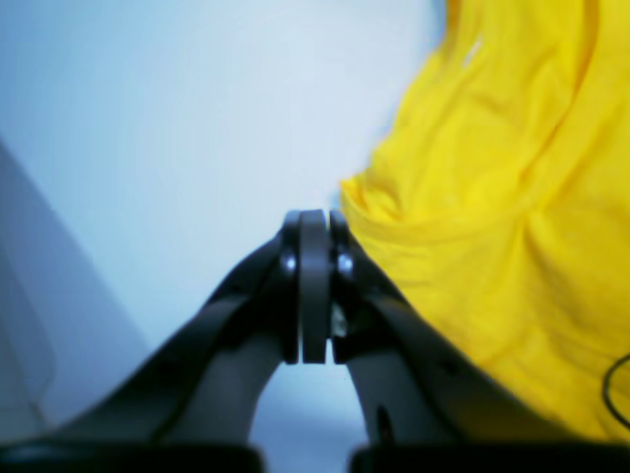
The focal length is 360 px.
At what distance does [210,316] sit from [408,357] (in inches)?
1.60

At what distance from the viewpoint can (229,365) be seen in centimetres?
7.2

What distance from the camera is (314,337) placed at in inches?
3.77

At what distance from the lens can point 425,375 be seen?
61mm

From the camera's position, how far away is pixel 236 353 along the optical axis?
0.07 m

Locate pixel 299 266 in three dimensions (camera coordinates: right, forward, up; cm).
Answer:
(-0.4, 9.4, -0.8)

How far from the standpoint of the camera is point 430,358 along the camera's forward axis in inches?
2.58

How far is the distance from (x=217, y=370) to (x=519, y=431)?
1.97 inches

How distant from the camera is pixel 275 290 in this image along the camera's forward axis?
0.288 ft

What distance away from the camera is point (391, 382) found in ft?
0.24

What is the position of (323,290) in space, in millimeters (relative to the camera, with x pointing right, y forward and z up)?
(2, 92, -14)

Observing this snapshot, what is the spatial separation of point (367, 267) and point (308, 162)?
20.7 cm

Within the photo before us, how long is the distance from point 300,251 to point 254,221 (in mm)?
225

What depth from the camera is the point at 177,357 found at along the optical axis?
0.06 metres

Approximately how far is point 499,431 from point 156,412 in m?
0.05

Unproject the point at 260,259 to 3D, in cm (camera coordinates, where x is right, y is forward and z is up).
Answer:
(-1.5, 9.4, -0.6)

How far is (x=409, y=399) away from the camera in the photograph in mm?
64

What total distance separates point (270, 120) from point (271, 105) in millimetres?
13
